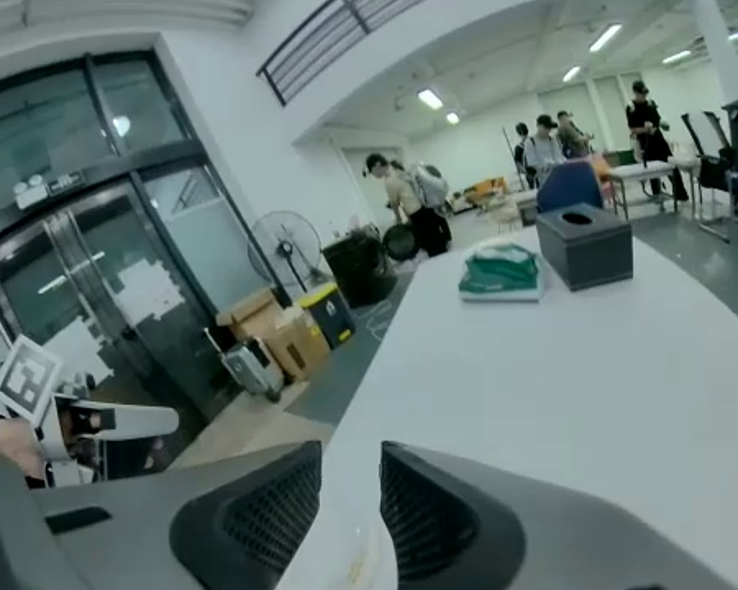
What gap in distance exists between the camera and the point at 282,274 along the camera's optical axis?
108.34 inches

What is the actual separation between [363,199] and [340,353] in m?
3.03

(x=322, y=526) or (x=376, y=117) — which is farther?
(x=376, y=117)

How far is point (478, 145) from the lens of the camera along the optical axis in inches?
195.38

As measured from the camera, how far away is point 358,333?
91.21 inches

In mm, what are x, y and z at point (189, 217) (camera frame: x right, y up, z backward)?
(-1868, 867, -2206)

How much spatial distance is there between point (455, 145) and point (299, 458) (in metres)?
6.46

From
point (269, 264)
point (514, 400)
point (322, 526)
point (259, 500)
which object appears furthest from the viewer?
point (269, 264)

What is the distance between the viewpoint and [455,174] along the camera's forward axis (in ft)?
18.02

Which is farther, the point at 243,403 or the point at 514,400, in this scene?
the point at 243,403

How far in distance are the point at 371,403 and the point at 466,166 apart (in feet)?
20.55

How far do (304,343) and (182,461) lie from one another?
1.51 metres

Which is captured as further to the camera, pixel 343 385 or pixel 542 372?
pixel 343 385

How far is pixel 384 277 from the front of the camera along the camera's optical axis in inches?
117.47

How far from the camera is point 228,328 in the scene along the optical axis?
2039 millimetres

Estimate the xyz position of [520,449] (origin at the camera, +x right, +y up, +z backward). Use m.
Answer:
(0.156, -0.151, -0.200)

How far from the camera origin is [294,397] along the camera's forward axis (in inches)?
69.53

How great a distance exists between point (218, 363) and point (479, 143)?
20.712ft

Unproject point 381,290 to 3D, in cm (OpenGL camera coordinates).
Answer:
(14.3, 4.8, -286.6)

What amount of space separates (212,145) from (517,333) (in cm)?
321.6

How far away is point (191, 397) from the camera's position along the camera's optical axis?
182.0 cm

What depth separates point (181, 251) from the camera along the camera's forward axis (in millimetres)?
2077

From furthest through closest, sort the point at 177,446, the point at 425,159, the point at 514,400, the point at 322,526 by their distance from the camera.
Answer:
the point at 425,159
the point at 177,446
the point at 514,400
the point at 322,526
